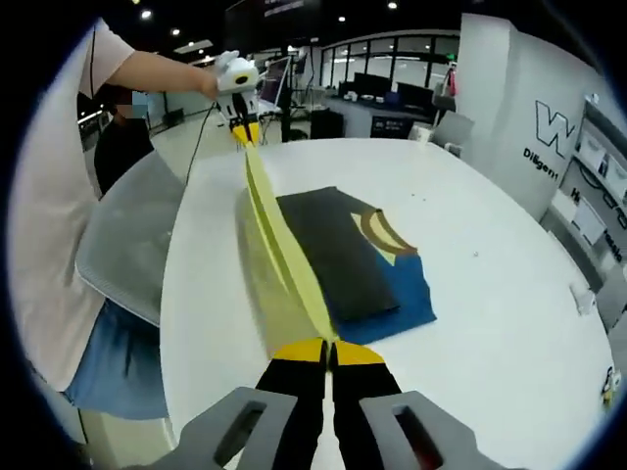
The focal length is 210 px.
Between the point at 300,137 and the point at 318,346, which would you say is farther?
the point at 300,137

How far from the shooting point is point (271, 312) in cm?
25.9

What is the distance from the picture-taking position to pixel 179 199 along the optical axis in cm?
46.0

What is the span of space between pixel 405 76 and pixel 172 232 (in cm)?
455.9

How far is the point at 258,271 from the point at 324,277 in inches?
4.05

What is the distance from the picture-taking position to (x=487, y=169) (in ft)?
5.814

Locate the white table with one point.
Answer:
[509, 323]

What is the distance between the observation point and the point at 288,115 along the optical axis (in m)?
0.898

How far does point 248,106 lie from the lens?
1.023 ft

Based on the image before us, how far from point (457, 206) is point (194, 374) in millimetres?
682

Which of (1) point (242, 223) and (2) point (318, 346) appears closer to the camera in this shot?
(2) point (318, 346)

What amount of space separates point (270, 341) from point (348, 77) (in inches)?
246.13

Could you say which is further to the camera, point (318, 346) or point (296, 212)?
point (296, 212)

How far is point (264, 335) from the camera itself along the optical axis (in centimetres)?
24.2

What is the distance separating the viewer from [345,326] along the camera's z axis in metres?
0.254

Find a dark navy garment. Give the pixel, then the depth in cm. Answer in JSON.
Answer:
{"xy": [345, 257], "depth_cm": 34.0}

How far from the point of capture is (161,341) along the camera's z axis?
209 mm

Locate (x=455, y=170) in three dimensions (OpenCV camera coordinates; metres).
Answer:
(0.539, -0.308, 0.700)

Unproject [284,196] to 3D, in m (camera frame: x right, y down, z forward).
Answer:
(-0.092, -0.110, 0.456)

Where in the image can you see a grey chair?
[132,230]

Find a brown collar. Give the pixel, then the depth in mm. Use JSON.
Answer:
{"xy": [384, 235], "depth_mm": 383}
